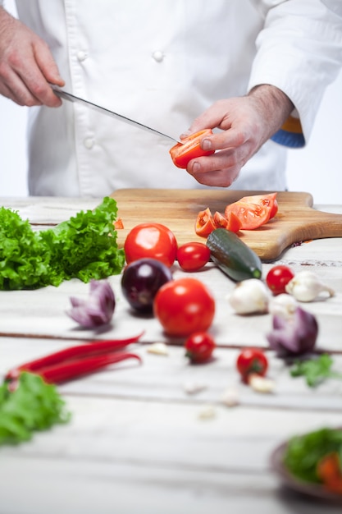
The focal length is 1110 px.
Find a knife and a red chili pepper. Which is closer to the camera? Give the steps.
Knife: pixel (109, 113), depth ~ 166.1 cm
Red chili pepper: pixel (73, 355), depth ~ 111.7 cm
Comparison: 111.7 < 166.1
Closer to the camera: red chili pepper
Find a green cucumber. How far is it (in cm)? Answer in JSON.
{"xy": [234, 255], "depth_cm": 135.6}
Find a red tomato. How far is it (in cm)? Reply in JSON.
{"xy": [184, 307], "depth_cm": 116.8}
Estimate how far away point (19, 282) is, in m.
1.33
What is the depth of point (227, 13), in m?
1.78
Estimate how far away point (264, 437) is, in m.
1.00
